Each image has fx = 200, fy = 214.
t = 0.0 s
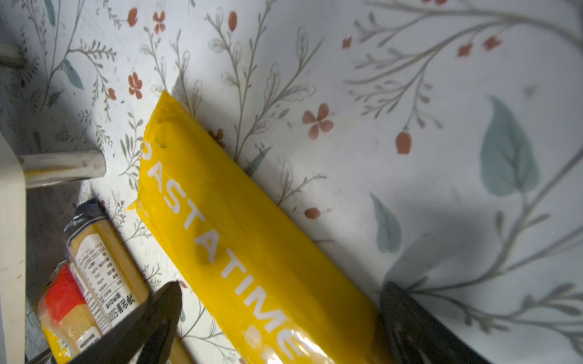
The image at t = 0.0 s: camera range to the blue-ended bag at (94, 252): 183 mm
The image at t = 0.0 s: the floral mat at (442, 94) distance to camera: 71 mm
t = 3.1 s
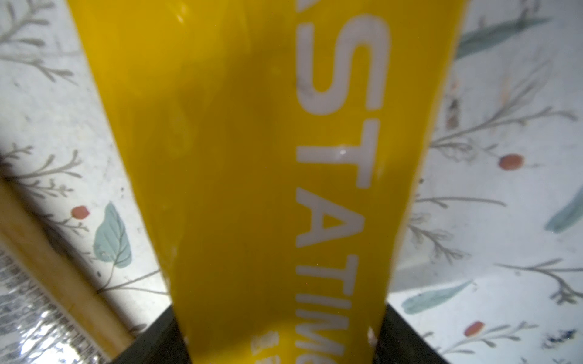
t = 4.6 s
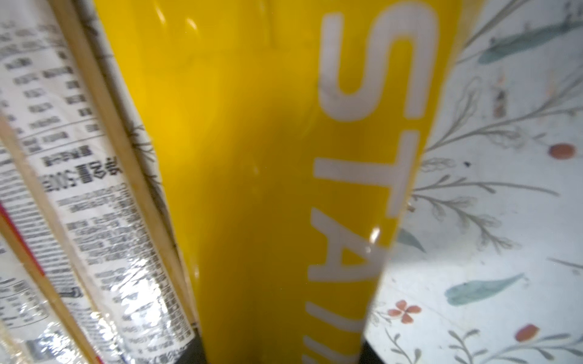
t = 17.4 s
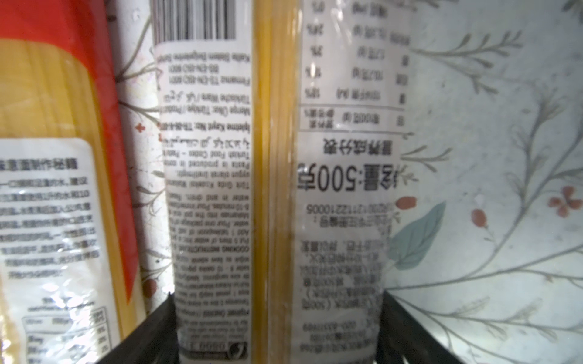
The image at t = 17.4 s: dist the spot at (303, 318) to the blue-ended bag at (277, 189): 41 mm
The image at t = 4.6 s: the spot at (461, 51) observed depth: 70 mm
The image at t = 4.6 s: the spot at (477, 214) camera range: 86 mm
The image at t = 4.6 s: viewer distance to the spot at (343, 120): 84 mm
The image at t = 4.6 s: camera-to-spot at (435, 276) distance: 98 mm
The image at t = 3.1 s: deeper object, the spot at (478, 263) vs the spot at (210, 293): The spot at (478, 263)
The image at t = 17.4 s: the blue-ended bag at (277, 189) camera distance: 65 mm
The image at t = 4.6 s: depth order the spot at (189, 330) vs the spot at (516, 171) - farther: The spot at (189, 330)
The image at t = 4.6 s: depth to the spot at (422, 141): 82 mm
